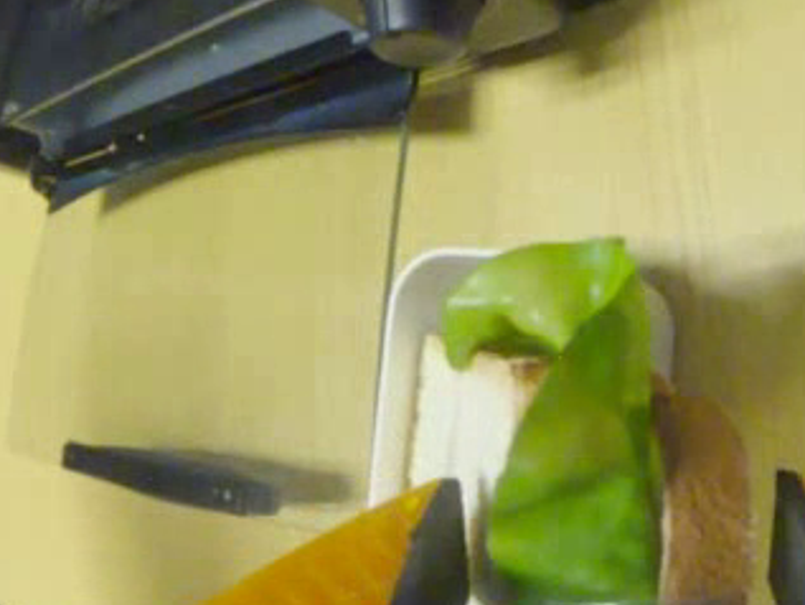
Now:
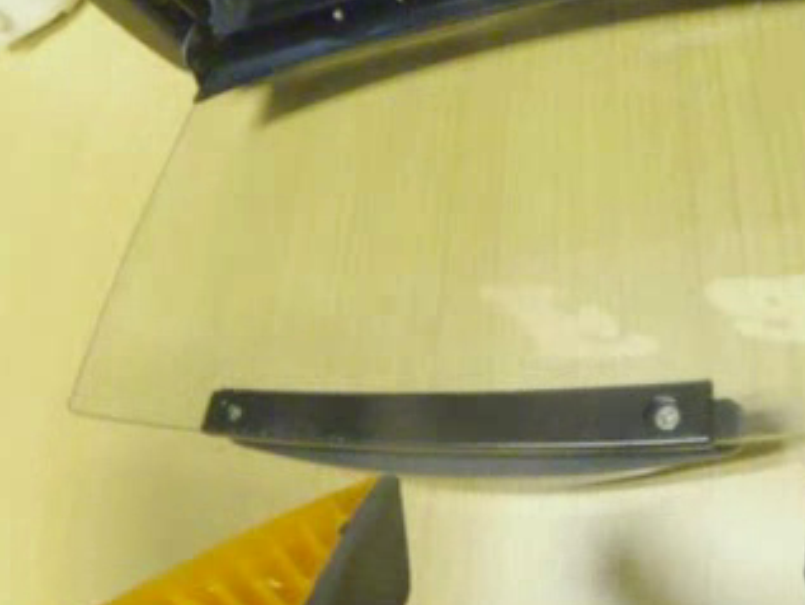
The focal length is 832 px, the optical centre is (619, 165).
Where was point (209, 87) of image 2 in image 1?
[56, 201]
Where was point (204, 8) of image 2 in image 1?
[35, 144]
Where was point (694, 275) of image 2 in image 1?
[310, 374]
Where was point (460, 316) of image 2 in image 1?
[204, 387]
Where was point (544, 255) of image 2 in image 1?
[240, 348]
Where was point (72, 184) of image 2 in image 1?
[11, 253]
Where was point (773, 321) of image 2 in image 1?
[347, 415]
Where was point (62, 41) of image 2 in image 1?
out of view
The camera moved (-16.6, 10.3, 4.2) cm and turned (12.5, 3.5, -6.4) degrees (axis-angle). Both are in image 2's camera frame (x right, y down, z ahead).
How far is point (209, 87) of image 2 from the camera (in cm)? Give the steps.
In image 1: (56, 201)
Lens distortion: too large to triangulate
Estimated depth ≈ 30.2 cm
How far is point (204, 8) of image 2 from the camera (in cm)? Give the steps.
In image 1: (35, 144)
Lens distortion: too large to triangulate
Estimated depth ≈ 29.7 cm
